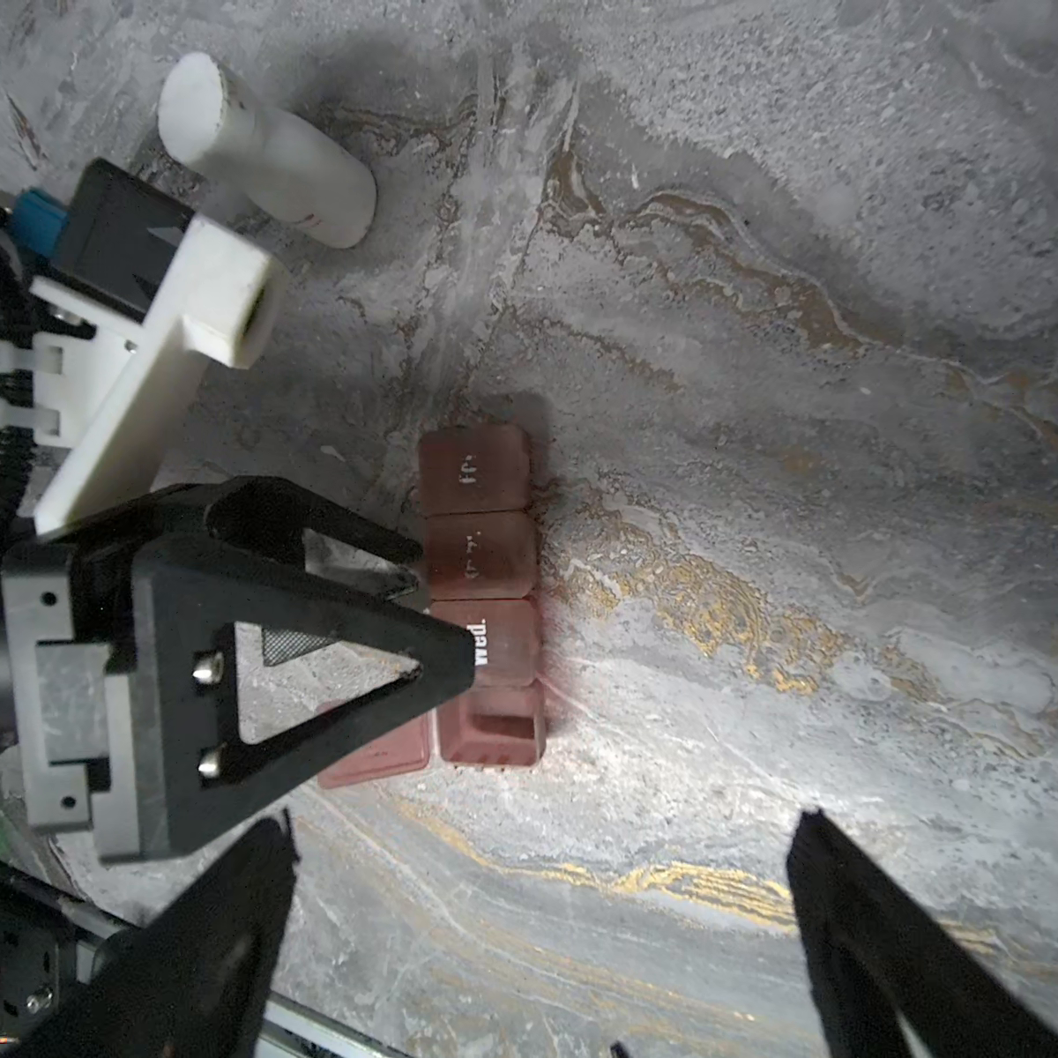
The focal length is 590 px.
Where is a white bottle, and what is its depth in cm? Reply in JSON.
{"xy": [233, 137], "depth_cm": 18.9}
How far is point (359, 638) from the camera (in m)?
0.146
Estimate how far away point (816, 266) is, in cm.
18.5
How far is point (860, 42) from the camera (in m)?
0.179
